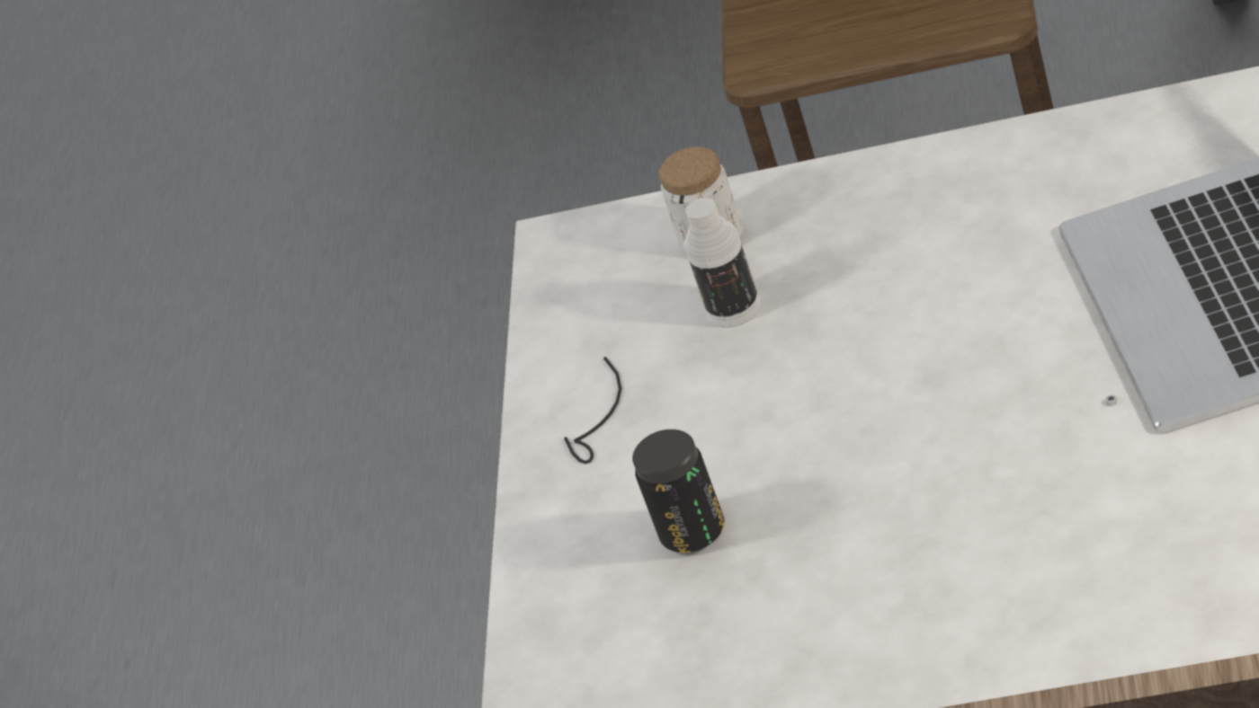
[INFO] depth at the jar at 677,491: 2.58 m
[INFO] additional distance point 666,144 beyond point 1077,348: 2.01 m
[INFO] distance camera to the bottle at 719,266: 2.80 m
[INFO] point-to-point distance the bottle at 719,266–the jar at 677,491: 0.31 m
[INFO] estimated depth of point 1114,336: 2.68 m
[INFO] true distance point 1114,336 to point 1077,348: 0.04 m
